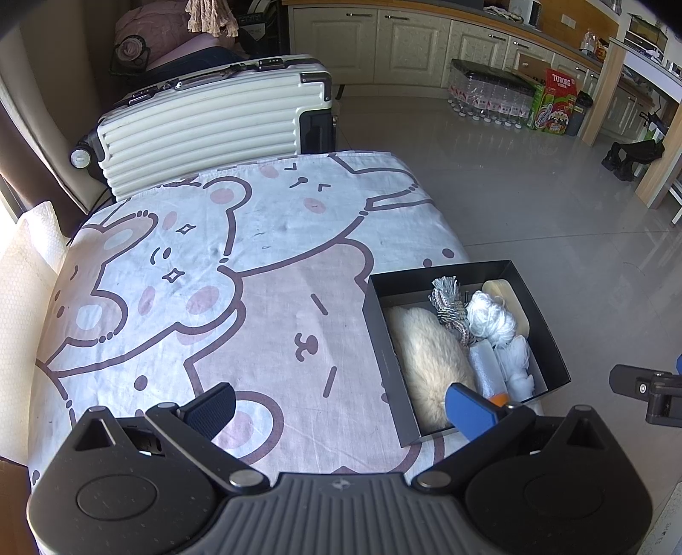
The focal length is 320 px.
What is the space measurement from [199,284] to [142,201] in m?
0.285

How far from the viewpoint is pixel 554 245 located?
72.5cm

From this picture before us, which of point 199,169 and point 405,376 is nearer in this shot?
point 405,376

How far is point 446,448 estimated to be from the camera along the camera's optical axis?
0.304 meters

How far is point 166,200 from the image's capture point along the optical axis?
0.512 metres

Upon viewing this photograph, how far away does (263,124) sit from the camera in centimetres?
50.9

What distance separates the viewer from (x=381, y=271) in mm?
427

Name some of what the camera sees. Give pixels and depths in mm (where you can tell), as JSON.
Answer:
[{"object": "black open box", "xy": [538, 333], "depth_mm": 329}, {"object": "grey braided rope", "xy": [447, 302]}, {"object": "bear-print cloth", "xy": [222, 273], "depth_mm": 423}, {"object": "cream ribbed suitcase", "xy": [205, 123], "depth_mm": 470}]

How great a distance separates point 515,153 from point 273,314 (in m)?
1.185

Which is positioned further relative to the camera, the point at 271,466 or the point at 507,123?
the point at 507,123

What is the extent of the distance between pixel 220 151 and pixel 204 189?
8.5 cm

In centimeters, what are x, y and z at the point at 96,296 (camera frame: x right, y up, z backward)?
(-39.7, 2.4, -40.6)

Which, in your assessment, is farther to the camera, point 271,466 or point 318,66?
point 318,66

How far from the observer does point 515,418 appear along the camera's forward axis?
0.257 feet

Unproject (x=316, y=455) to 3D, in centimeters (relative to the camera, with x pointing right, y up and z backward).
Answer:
(-2.4, -14.7, -30.0)

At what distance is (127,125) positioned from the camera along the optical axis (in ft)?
1.344

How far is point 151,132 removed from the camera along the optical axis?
44.4cm

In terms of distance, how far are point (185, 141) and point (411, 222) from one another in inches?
17.50
